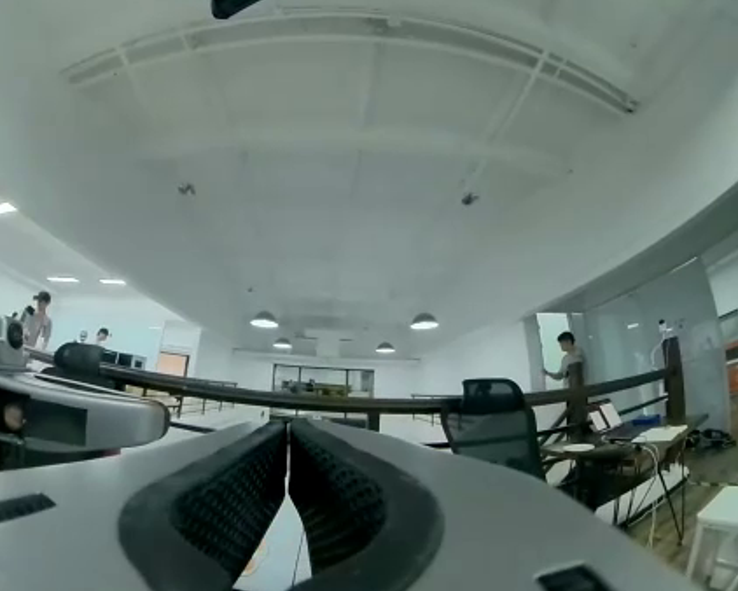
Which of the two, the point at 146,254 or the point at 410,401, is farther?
the point at 146,254

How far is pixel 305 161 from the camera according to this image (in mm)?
2811

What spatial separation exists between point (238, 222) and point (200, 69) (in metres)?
2.324

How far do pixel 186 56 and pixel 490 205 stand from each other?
4.007m

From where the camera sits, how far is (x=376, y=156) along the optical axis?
9.365ft

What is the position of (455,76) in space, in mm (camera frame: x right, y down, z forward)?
(904, -1935, 2017)

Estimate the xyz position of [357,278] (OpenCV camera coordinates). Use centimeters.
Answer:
(-21.9, -33.4, 531.8)

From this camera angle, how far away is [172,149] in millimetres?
2229

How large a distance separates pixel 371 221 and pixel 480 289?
2416 mm

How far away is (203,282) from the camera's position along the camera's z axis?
4195 mm

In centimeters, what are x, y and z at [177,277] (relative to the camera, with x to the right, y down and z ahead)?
(-308.2, -29.8, 350.6)

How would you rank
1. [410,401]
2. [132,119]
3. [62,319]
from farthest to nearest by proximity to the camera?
1. [62,319]
2. [132,119]
3. [410,401]

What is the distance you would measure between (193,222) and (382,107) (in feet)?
10.605

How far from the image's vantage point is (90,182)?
1.597 meters

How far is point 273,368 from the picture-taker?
613.1cm

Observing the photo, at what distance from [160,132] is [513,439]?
3893 millimetres

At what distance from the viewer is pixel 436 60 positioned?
6.134ft

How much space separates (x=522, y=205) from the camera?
374.2cm

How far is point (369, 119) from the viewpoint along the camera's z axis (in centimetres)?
241.3

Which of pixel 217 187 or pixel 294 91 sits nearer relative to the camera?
pixel 294 91

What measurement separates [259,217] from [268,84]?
202.1cm

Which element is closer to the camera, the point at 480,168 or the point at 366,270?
the point at 480,168

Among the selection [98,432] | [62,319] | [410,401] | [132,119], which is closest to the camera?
[98,432]
